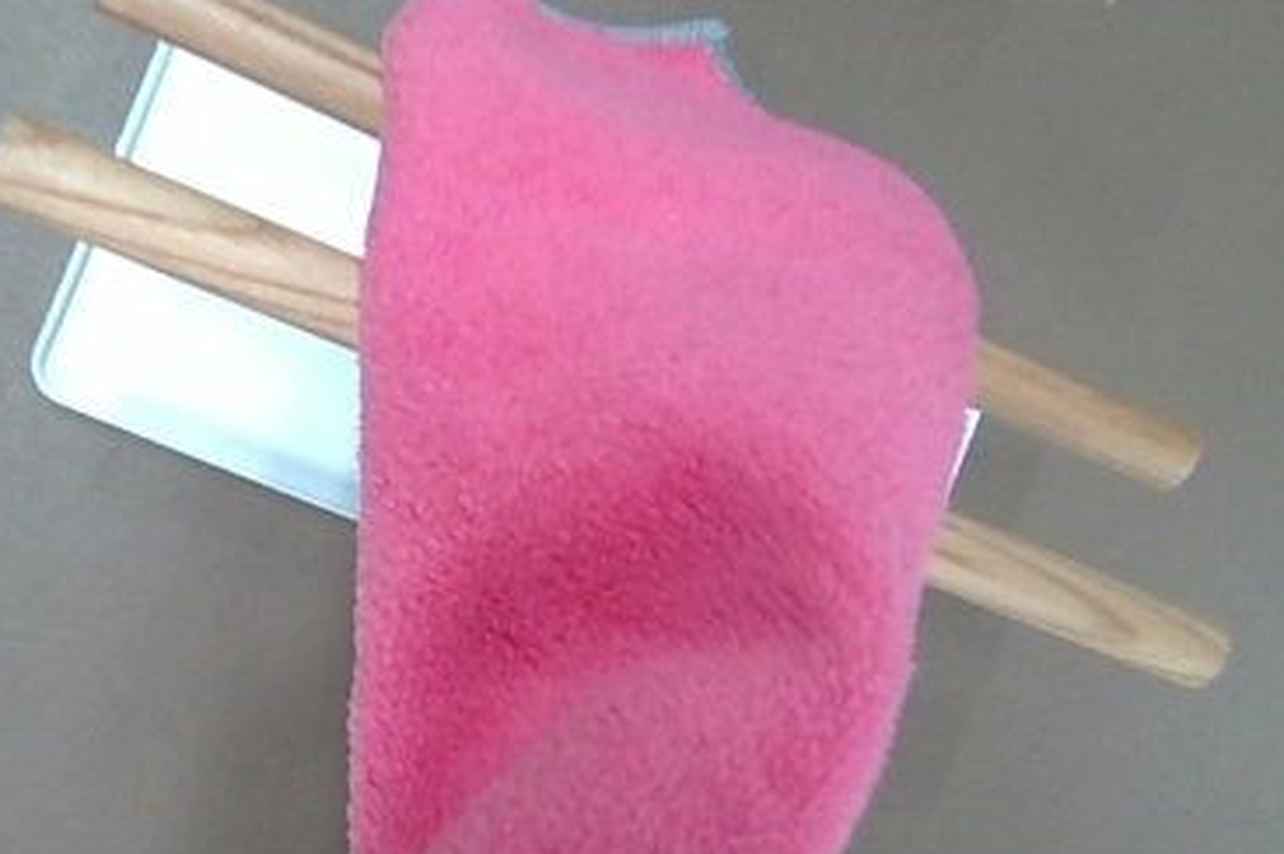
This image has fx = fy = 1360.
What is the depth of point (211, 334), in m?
0.343
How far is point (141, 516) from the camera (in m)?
0.345
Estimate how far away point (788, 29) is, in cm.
37.1
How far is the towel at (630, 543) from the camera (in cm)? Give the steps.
Physical size ≈ 6.9 cm
Endpoints: (362, 537), (929, 551)
Size in pixels = sqrt((929 - 362)^2 + (551 - 537)^2) = 567 px
Depth = focal length * physical size / size in pixels = 1360 * 6.9 / 567 = 16.6 cm
